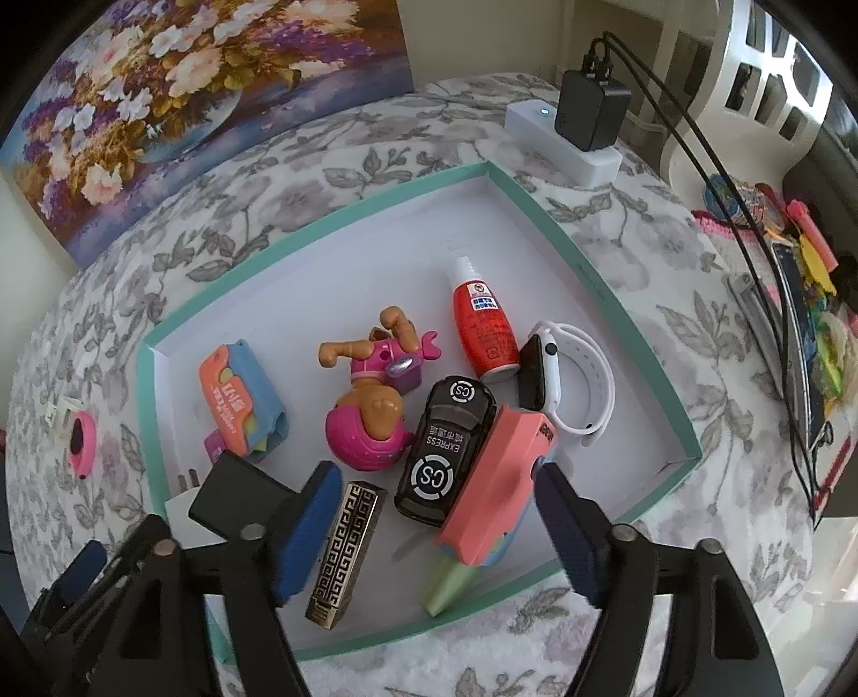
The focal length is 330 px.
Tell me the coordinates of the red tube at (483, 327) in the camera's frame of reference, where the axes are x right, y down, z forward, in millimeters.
[25, -25, 162]
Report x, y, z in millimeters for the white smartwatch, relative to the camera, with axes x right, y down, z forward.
[52, -17, 143]
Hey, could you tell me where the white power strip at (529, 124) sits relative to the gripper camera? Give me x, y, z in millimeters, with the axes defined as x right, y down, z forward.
[85, -227, 223]
